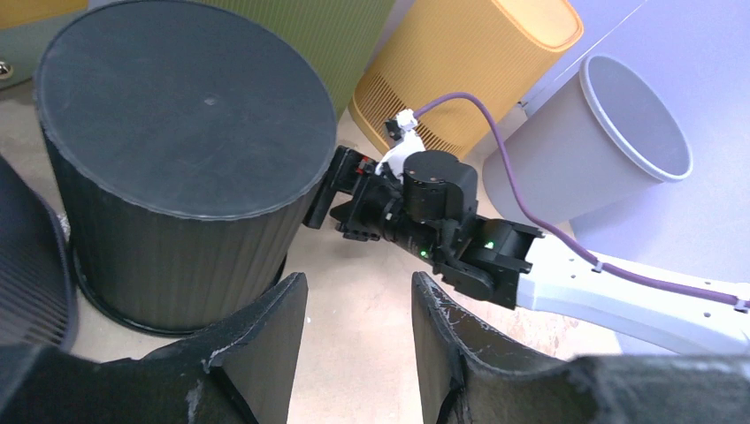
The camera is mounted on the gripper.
(1) Tell me the sideways distance I'd have to cover to line up with the grey container located at (186, 109). Report lengths in cm.
Solution: left: 11.9 cm
(2) What's the along-axis gap between the gripper tips and the grey container located at (186, 109)? Report lengths in cm.
Solution: 13.5 cm
(3) Measure the sideways offset of the yellow container located at (480, 46) from the jaws. Report lengths in cm.
Solution: right: 13.9 cm
(4) How far ahead of your fingertips is the yellow container located at (480, 46), counting only the way the gripper faces? Report lengths in cm.
Solution: 41.3 cm
